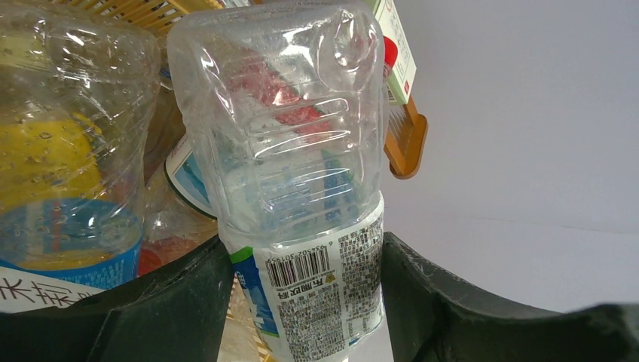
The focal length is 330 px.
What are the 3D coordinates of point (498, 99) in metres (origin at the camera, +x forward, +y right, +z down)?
(0.490, 0.265, -0.128)

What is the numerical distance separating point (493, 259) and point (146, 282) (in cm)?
88.9

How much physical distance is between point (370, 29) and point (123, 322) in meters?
0.099

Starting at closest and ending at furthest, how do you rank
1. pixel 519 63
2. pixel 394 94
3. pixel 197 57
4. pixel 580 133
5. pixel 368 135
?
1. pixel 197 57
2. pixel 368 135
3. pixel 394 94
4. pixel 519 63
5. pixel 580 133

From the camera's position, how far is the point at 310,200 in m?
0.108

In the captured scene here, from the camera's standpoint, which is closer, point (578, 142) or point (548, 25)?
point (548, 25)

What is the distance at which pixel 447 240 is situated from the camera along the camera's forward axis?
2.947 ft

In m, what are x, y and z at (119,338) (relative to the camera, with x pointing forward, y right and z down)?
(0.061, -0.039, 0.029)

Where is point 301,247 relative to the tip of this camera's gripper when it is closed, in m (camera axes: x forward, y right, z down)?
(-0.039, 0.000, -0.003)

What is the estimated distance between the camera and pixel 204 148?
9.7 centimetres

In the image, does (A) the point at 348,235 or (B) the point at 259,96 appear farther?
(A) the point at 348,235

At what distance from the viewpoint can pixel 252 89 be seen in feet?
0.303

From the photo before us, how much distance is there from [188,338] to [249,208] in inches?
1.62

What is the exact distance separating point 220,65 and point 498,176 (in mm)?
709

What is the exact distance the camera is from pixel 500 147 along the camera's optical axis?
0.590 metres

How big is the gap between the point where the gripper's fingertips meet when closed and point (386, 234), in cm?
3.7

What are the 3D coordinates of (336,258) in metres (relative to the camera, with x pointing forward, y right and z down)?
(0.116, 0.004, 0.026)

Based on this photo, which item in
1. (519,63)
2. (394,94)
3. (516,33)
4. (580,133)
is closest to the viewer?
(394,94)

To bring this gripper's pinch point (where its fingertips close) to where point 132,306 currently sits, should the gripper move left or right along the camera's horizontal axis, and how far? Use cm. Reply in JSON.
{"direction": "left", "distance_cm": 3.2}

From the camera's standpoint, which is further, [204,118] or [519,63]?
[519,63]

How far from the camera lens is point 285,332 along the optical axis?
12.4cm

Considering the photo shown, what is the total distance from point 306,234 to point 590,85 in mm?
499

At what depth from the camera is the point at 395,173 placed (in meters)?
0.460

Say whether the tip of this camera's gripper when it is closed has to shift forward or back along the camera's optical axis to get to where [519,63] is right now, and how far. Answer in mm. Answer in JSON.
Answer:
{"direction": "forward", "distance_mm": 276}

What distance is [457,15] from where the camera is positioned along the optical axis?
391 millimetres

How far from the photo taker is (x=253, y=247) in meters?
0.106
